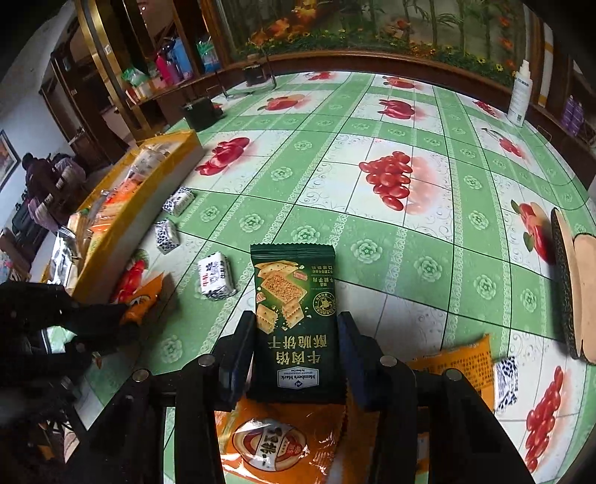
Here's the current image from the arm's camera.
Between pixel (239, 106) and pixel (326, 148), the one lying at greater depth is pixel (239, 106).
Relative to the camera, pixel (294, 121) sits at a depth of 29.7cm.
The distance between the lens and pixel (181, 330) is 15.3cm.
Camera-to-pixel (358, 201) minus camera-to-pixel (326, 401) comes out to 9.2cm.
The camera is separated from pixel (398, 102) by 30.2cm.
